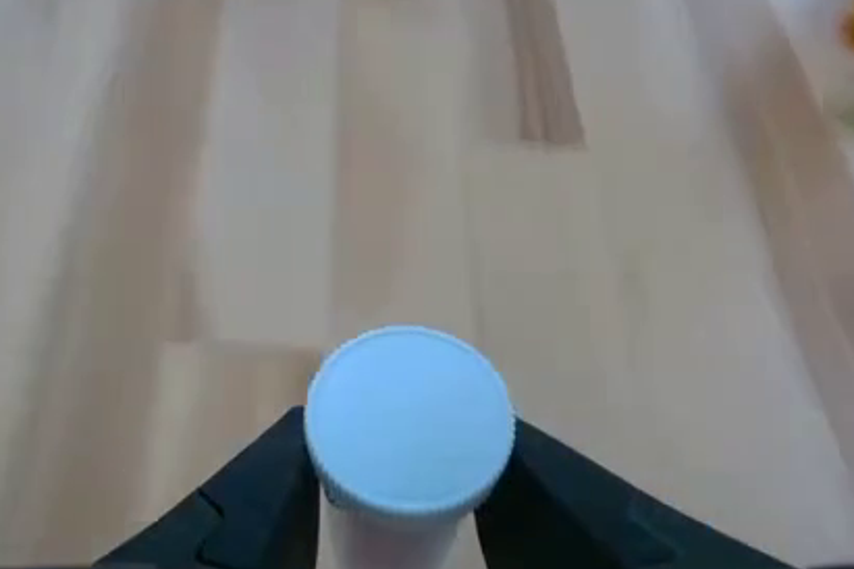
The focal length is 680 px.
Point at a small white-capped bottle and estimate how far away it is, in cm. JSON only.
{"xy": [410, 422], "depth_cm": 8.4}
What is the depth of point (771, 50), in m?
0.257
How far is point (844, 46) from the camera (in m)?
0.259
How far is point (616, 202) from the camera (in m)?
0.218
